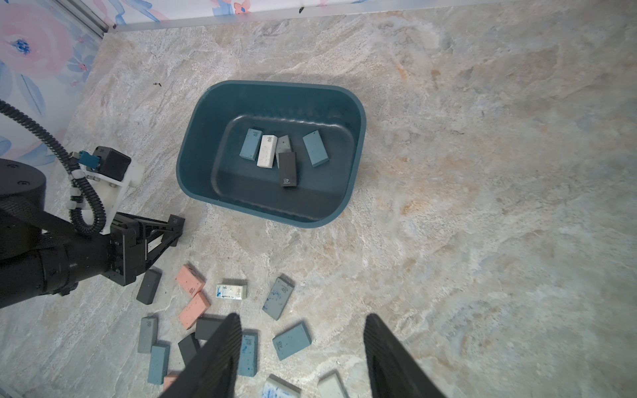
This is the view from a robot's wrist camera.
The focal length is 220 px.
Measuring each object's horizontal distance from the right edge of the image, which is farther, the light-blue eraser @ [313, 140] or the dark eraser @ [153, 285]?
the dark eraser

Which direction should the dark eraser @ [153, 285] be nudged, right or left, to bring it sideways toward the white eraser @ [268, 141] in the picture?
right

